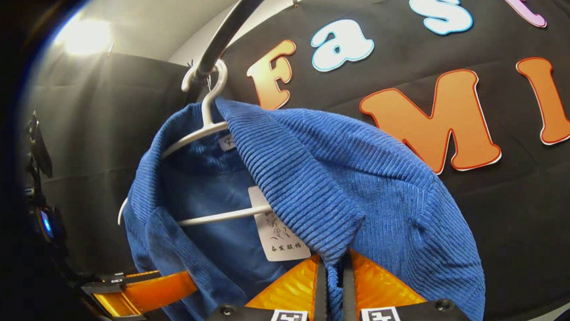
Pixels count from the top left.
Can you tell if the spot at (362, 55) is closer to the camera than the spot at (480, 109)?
no
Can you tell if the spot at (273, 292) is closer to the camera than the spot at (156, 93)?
yes
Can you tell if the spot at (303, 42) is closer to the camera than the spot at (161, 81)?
yes
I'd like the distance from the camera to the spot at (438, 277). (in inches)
about 4in
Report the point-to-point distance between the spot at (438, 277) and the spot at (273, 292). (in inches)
about 5in
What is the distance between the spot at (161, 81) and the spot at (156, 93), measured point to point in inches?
about 3in
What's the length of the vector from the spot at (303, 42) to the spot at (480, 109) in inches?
about 27in
